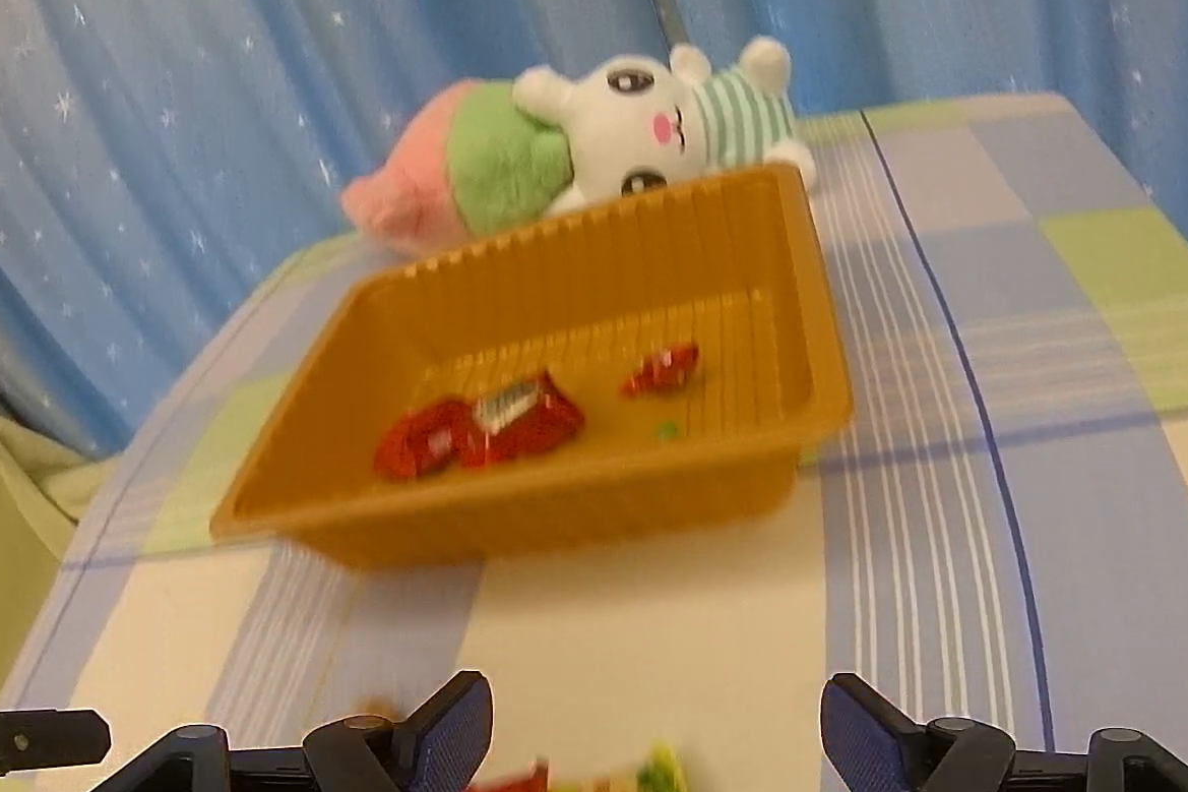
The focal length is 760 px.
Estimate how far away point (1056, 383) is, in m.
0.298
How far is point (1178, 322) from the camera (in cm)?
29.6
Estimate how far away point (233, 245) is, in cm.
82.7
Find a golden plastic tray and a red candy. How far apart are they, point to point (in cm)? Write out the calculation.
Golden plastic tray: at (717, 262), depth ≈ 39.6 cm
Red candy: at (672, 363), depth ≈ 35.4 cm
Offset in the image plane ≈ 6.9 cm
Depth offset = 39.6 - 35.4 = 4.2 cm
Straight-line distance = √(offset in the image plane² + depth offset²) = √(6.9² + 4.2²) = 8.1 cm
